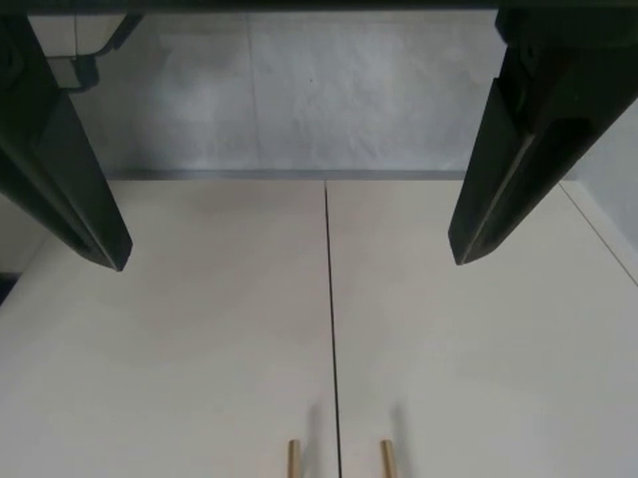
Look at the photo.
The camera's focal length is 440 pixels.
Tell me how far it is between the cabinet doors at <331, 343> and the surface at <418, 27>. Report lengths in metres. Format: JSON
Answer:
{"answer_m": 0.479}
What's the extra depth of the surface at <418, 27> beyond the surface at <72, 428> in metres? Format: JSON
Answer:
{"answer_m": 0.251}
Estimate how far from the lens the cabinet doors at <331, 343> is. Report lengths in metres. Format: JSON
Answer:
{"answer_m": 0.455}
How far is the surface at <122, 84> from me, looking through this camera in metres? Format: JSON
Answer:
{"answer_m": 0.688}
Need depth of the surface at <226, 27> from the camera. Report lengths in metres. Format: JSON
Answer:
{"answer_m": 0.635}
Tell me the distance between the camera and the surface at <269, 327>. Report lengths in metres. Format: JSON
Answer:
{"answer_m": 0.470}
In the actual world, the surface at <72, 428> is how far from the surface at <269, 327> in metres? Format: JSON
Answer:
{"answer_m": 0.199}
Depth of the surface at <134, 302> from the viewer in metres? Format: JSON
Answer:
{"answer_m": 0.496}
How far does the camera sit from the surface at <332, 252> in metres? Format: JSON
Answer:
{"answer_m": 0.558}
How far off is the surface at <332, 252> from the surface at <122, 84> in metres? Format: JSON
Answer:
{"answer_m": 0.442}
